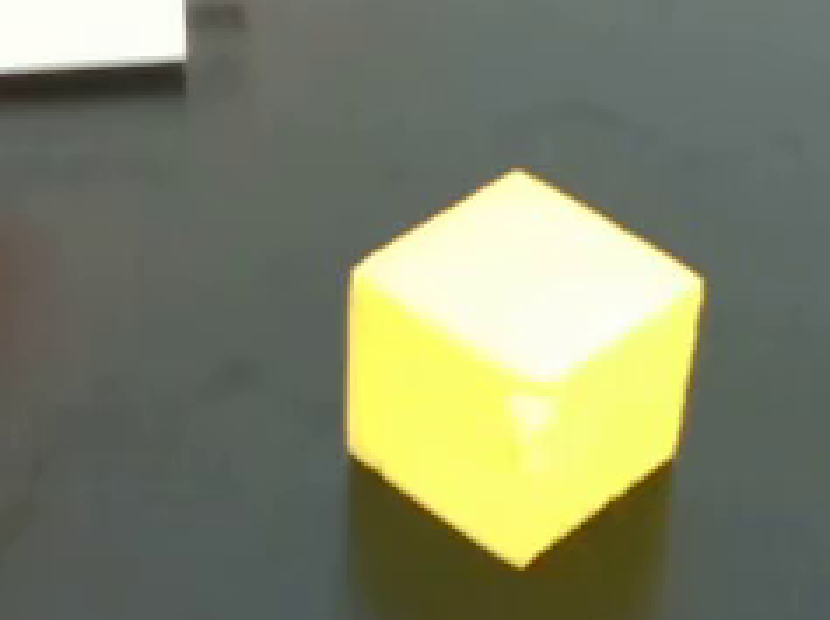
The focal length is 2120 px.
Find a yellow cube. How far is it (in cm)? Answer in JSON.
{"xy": [523, 366], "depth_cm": 28.8}
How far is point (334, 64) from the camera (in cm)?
40.6
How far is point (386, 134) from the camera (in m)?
0.389
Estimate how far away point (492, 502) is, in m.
0.303
